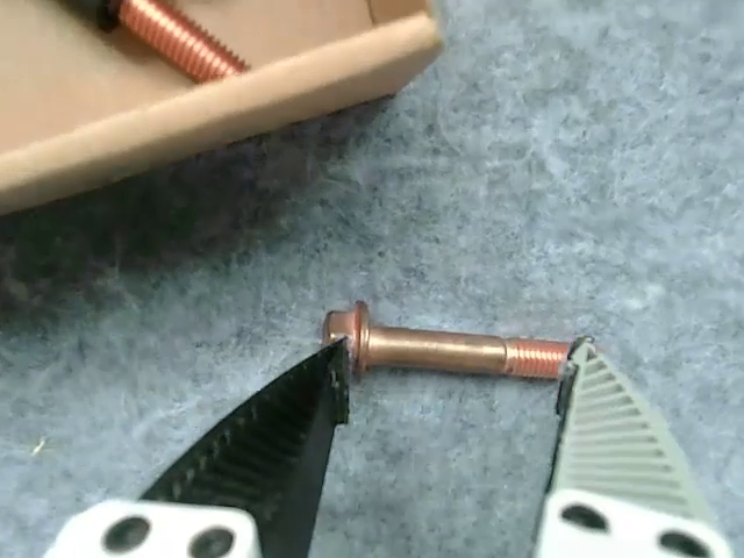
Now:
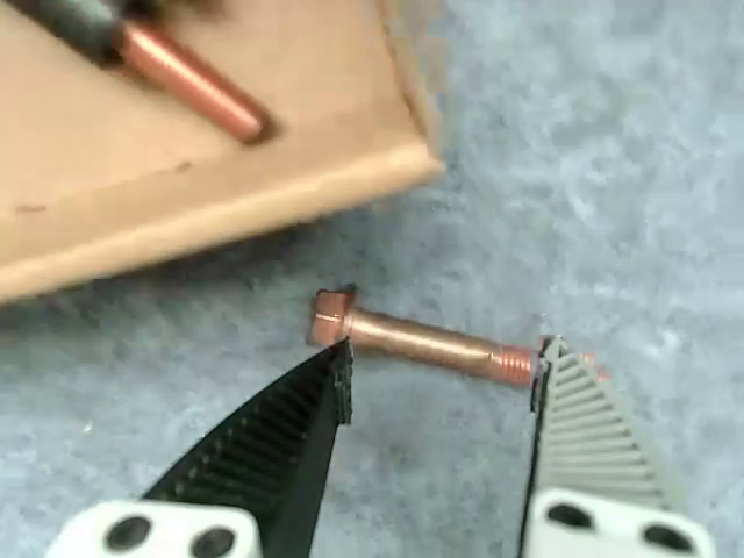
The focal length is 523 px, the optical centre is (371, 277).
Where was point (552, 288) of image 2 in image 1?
[532, 248]
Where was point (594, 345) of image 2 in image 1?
[578, 307]
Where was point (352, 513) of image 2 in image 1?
[342, 530]
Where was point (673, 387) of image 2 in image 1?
[659, 348]
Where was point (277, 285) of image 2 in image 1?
[255, 260]
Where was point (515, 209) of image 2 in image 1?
[490, 167]
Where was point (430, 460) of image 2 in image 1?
[424, 455]
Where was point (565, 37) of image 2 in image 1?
out of view
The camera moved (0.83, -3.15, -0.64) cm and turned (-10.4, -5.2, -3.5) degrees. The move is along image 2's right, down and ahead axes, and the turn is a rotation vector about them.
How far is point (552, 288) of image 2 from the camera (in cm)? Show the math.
Match in image 1: (532, 248)
Lens distortion: small
With the camera's turn undone = (532, 248) rotated by (10.4, 5.2, 3.5) degrees = (595, 160)
Disparity in y = 160 - 288 = -128 px
Pixels from centre = 160 - 277 = -117 px
Depth = (focal length * move down - pixels from centre * move ahead) / disparity = (523 * (-3.15) - (-117) * (-0.64)) / (-128) = (-1647.45 - 74.88) / (-128) = -1722.33 / (-128) = 13.5 cm
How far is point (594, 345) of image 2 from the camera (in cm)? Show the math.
Match in image 1: (578, 307)
Lens distortion: small
With the camera's turn undone = (578, 307) rotated by (10.4, 5.2, 3.5) degrees = (637, 226)
Disparity in y = 226 - 345 = -119 px
Pixels from centre = 226 - 277 = -51 px
Depth = (focal length * move down - pixels from centre * move ahead) / disparity = (523 * (-3.15) - (-51) * (-0.64)) / (-119) = (-1647.45 - 32.64) / (-119) = -1680.09 / (-119) = 14.1 cm
